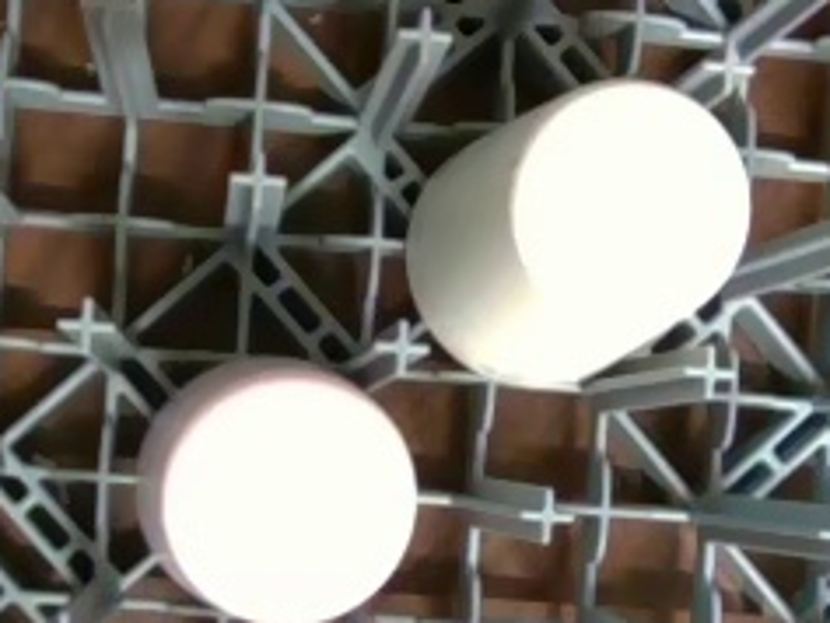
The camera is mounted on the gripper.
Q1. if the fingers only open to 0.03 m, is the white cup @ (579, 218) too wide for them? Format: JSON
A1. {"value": true}

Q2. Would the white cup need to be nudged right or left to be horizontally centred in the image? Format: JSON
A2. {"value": "left"}

